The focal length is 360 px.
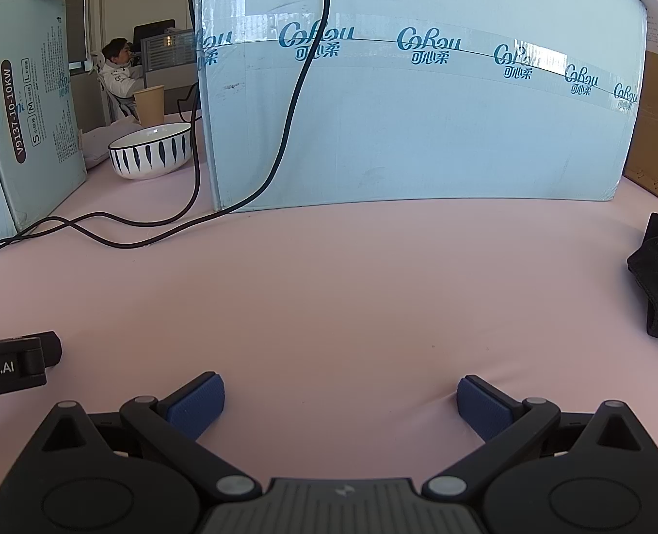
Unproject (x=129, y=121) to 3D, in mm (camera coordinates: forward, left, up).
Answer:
(683, 450, 334)

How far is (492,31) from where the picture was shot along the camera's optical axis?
0.232m

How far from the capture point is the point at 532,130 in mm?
289

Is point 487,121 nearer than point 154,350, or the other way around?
point 154,350

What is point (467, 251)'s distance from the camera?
9.71 inches

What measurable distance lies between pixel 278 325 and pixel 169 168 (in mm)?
295

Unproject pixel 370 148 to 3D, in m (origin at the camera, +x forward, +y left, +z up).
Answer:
(0.281, -0.032, 0.096)

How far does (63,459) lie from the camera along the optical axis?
5.1 cm

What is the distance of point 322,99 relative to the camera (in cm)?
25.1

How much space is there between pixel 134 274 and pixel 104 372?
8.7 centimetres

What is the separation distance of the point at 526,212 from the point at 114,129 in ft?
2.383

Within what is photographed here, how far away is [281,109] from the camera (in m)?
0.251

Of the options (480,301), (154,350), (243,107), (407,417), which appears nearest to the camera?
(407,417)

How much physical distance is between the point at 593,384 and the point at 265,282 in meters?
0.195

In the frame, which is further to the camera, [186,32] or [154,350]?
[186,32]

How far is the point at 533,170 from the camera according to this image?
12.45 inches

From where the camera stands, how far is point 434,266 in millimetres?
230

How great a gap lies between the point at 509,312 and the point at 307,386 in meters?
0.124

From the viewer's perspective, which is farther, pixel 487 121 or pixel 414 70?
pixel 487 121

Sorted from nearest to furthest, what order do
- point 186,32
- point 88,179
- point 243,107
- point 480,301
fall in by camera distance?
point 480,301
point 243,107
point 88,179
point 186,32

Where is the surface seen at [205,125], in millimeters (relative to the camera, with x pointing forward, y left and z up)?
(248, 93, 108)

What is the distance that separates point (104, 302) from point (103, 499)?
191 mm

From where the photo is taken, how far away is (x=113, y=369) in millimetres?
157
